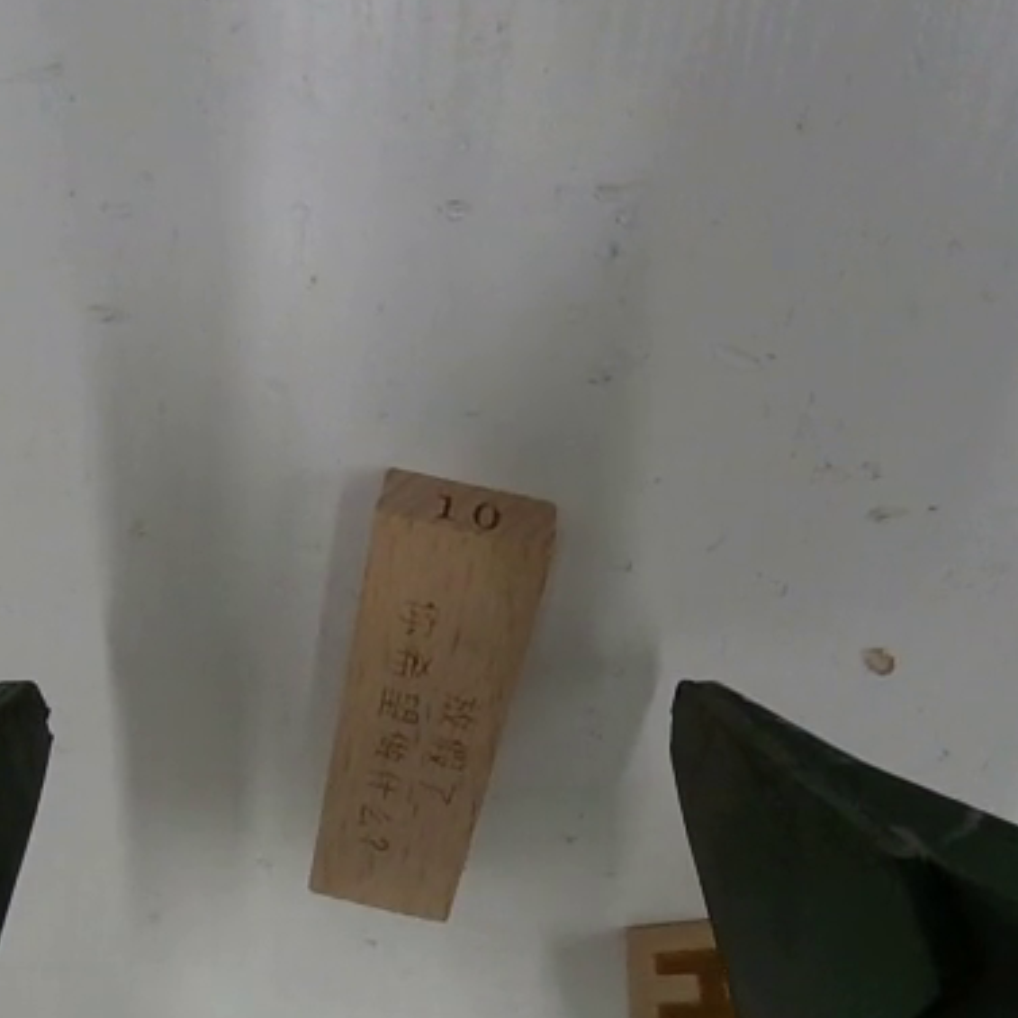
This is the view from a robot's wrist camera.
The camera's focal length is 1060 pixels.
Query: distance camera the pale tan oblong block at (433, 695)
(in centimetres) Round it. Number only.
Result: 15
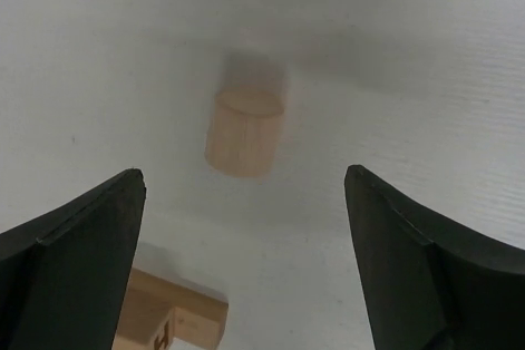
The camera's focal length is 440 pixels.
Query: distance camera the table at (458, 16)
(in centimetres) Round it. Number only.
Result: 16
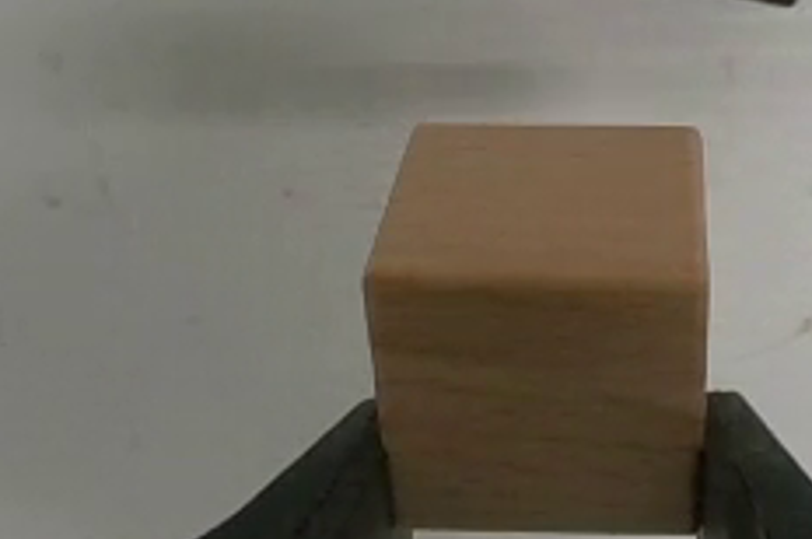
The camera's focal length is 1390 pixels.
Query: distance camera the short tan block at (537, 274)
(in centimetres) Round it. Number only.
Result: 13
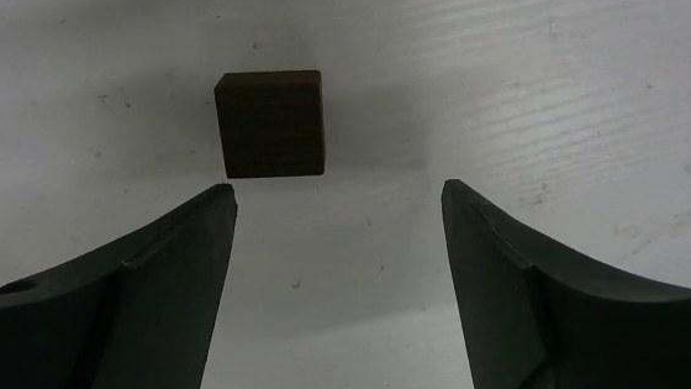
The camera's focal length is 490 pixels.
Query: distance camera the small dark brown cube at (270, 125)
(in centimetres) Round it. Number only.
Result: 14
